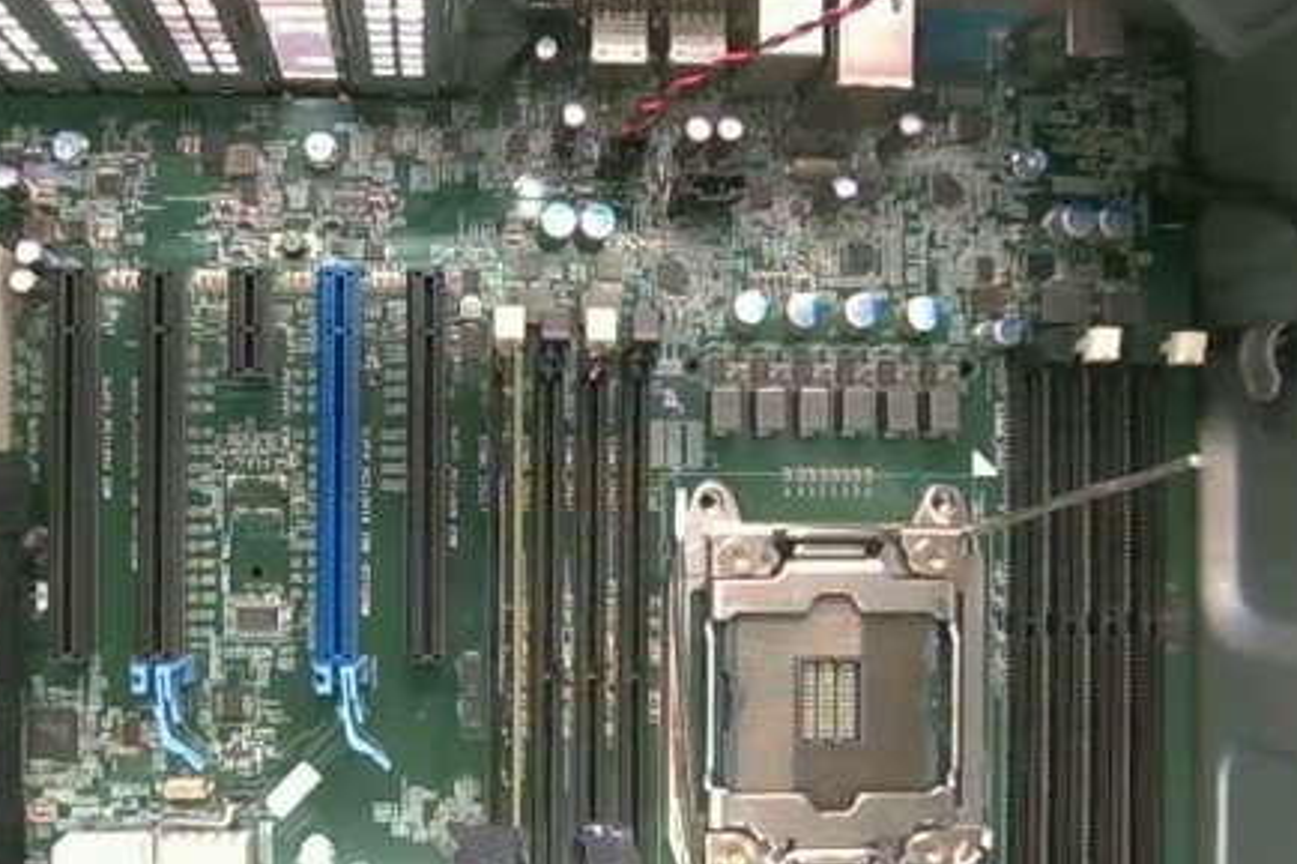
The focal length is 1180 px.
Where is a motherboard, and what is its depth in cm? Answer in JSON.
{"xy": [521, 461], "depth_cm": 27.6}
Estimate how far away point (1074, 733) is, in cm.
27.9
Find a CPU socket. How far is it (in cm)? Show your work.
Location: (826, 674)
Edges: (664, 700), (984, 695)
Size in the image = √((984 - 664)² + (700 - 695)²) = 320 px
Physical size ≈ 7.7 cm
Depth = focal length · physical size / size in the image = 1180 · 7.7 / 320 = 28.4 cm
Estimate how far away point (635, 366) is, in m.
0.27
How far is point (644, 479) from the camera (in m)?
0.27
